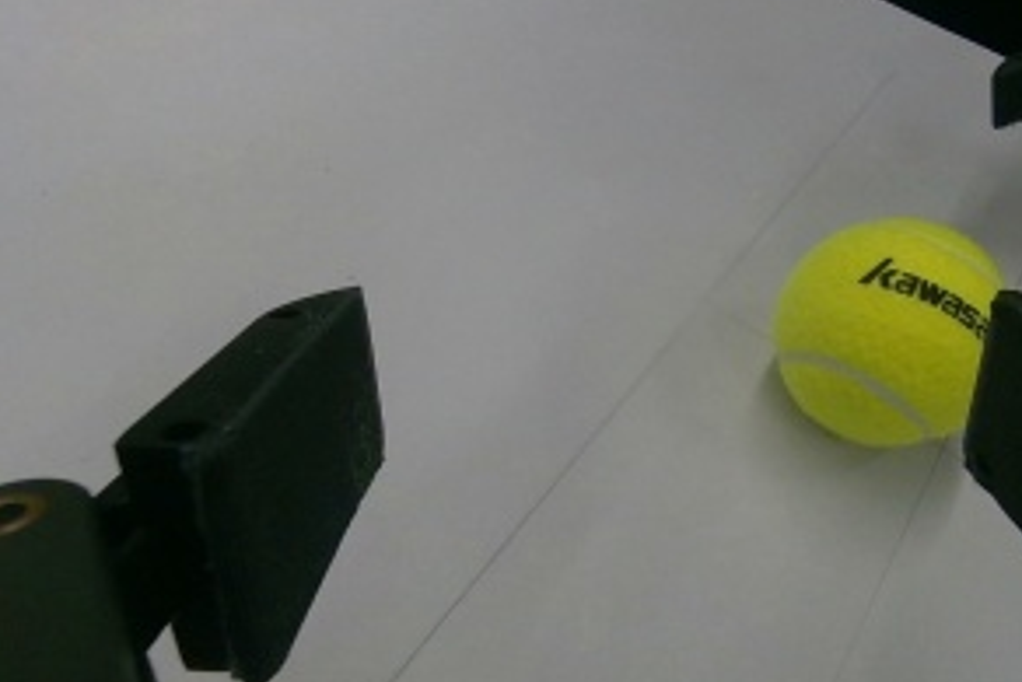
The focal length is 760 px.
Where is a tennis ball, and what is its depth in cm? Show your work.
Pixel: (890, 285)
Edge pixels: (853, 438), (908, 217)
Apparent size = √((908 - 853)² + (438 - 217)²) = 228 px
Physical size ≈ 6.3 cm
Distance = focal length · physical size / apparent size = 760 · 6.3 / 228 = 21.0 cm
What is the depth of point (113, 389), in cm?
20.8
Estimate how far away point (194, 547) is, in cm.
7.0
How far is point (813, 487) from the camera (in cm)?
23.1
